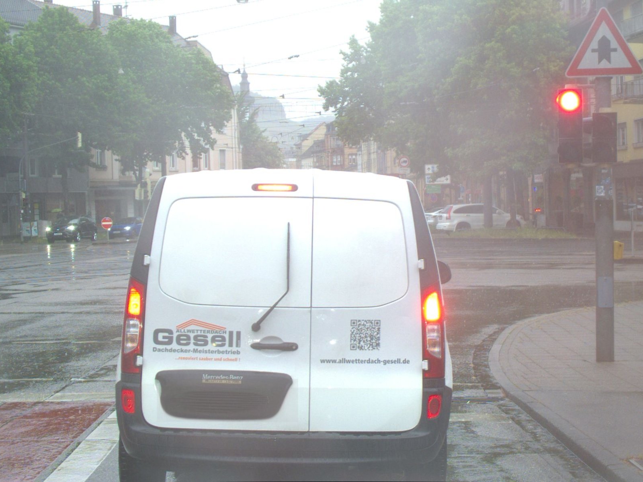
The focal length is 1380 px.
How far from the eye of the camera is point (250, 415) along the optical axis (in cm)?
684

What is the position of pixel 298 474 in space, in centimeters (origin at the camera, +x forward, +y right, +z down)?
(678, -11, 114)

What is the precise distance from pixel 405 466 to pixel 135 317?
1.54m

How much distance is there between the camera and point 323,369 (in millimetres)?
6887

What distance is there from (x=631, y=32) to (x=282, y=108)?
28.6 ft

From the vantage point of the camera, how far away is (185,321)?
691 centimetres

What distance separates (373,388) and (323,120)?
4.40ft

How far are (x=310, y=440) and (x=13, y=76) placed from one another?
74.8 metres

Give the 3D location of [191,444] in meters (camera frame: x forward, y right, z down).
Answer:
(6.87, -0.65, 1.01)

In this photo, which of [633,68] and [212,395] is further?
[633,68]

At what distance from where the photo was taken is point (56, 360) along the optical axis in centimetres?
684

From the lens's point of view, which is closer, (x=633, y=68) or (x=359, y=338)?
(x=359, y=338)

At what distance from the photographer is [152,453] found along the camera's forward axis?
6.80 metres

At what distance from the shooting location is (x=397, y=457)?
6.79 m

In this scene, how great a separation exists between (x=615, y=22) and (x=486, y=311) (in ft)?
28.3

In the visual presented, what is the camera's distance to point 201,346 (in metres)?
6.87

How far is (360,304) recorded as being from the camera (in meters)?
6.82

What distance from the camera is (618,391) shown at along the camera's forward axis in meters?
12.4

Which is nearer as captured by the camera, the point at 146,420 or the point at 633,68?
the point at 146,420

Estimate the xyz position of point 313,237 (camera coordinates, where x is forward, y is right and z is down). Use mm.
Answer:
(6885, -39, -15)

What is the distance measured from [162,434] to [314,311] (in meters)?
0.96
